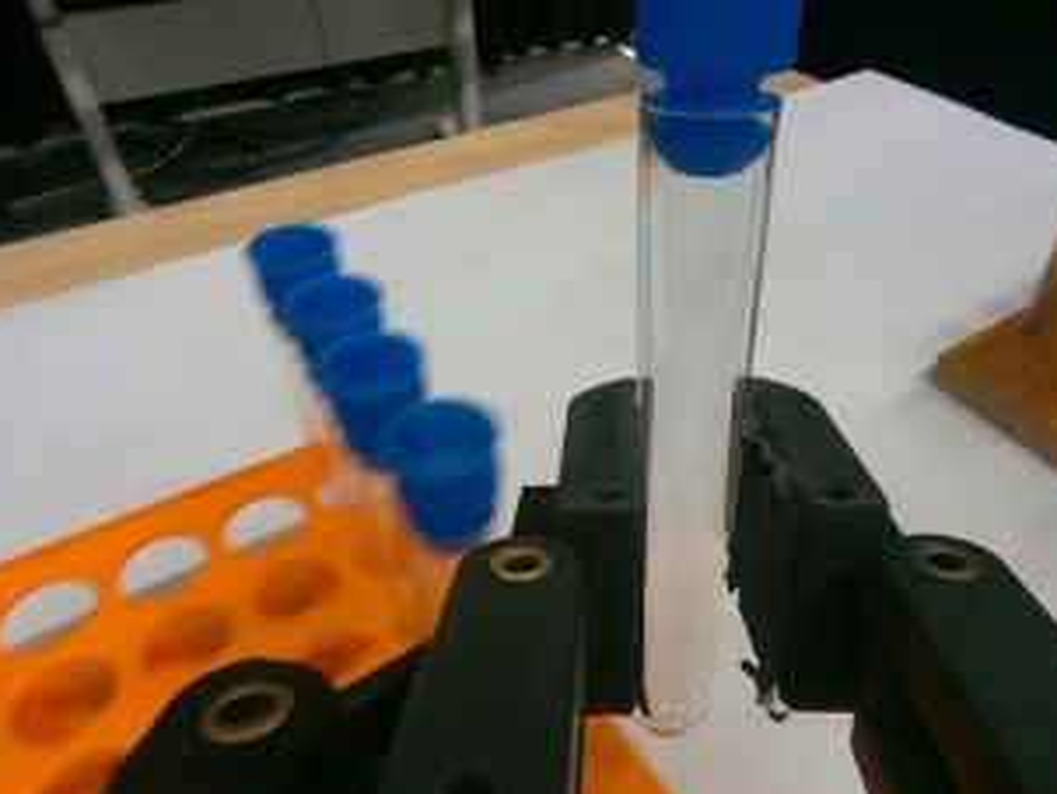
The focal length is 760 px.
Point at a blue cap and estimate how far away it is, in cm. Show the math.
Location: (442, 431)
Opposite edges: (397, 473), (495, 473)
Size in the image = 495 − 397 = 98 px
Physical size ≈ 1.3 cm
Depth = focal length × physical size ÷ size in the image = 760 × 1.3 ÷ 98 = 10.1 cm
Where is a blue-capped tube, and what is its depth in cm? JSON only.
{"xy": [712, 43], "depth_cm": 6.1}
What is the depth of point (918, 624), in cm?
6.3
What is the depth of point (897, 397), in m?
0.30
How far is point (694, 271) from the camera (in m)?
0.07
